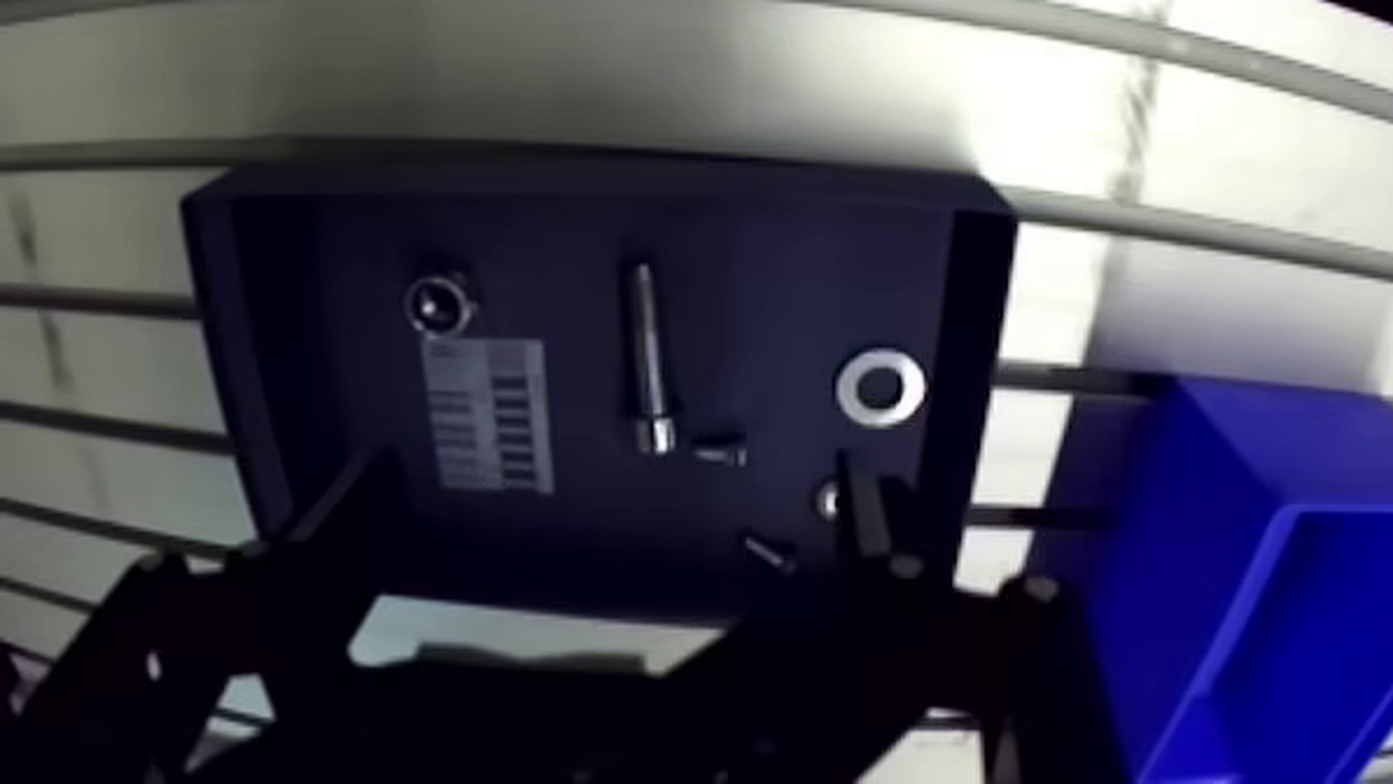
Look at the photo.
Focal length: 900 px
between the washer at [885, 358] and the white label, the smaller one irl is the washer.
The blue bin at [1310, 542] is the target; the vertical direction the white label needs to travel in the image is down.
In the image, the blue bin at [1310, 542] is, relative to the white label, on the right.
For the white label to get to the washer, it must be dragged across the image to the right.
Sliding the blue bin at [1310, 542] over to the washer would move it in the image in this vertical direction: up.
